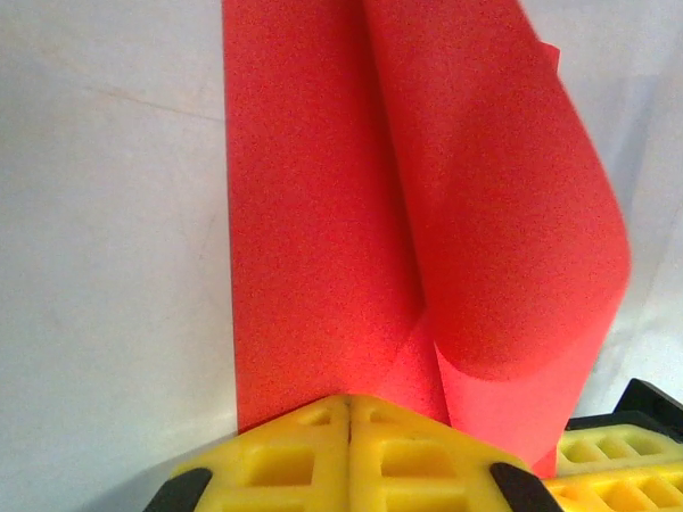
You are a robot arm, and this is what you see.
Report the depth value at the paper located at (x=320, y=207).
Roughly 7.9 cm.

The paper located at (x=320, y=207) from the spot at (x=589, y=304), distance?
Roughly 5.7 cm.

How long would a straight line from the spot at (x=377, y=277) to the spot at (x=515, y=250) be?
Roughly 2.7 cm.

Kindly provide the distance between the spot at (x=210, y=250) and the spot at (x=231, y=255).
Roughly 0.4 cm.

Taking 13 cm as the threshold, is the spot at (x=465, y=89) beyond it from the camera?
No.

